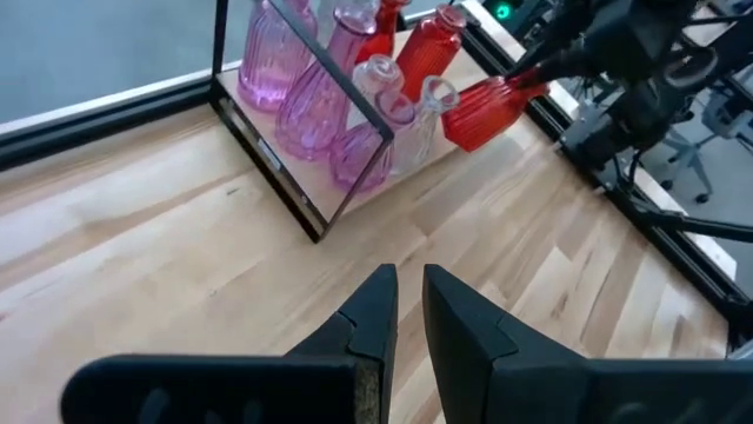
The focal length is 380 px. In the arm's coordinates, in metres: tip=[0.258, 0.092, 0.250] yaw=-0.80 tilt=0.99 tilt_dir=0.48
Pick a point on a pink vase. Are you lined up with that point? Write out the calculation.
Pink vase: pixel (357, 143)
Going straight down, the gripper lands at: (264, 400)
Gap right in the picture ≈ 0.030 m
Gap up in the picture ≈ 0.193 m
Picture right, in the arm's axes = (cos(yaw), sin(yaw)) = (cos(-0.80), sin(-0.80)) = (0.697, -0.717)
Picture up, in the arm's axes = (-sin(yaw), cos(yaw)) = (0.717, 0.697)
Move = gap right × picture right + gap up × picture up = 0.030 × (0.697, -0.717) + 0.193 × (0.717, 0.697) = (0.159, 0.113) m
Target = tip + move = (0.258, 0.092) + (0.159, 0.113) = (0.417, 0.205) m
Distance to move = √(0.159² + 0.113²) = 0.195 m
Lined up (within 0.02 m)? 0.195 ≥ 0.02, so no
